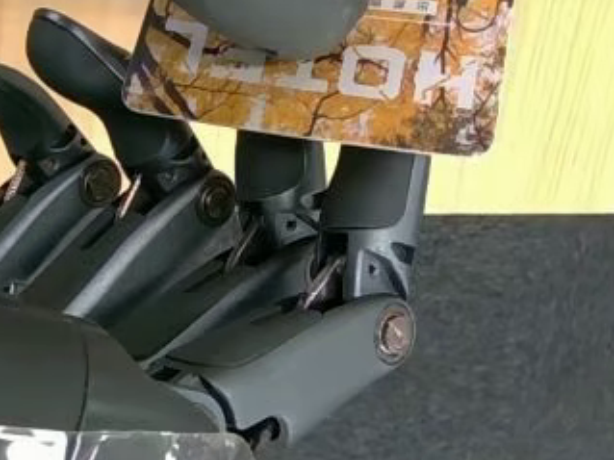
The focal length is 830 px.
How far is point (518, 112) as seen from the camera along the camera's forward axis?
287 mm

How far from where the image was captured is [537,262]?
1319mm

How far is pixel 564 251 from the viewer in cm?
132.9

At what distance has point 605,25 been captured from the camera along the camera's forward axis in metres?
0.29

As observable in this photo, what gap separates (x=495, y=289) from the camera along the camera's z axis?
1.31 metres

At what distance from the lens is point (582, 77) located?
29.2cm

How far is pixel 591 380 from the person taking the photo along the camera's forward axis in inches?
58.07

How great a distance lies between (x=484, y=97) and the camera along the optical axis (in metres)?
0.13

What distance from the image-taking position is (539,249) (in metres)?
1.31
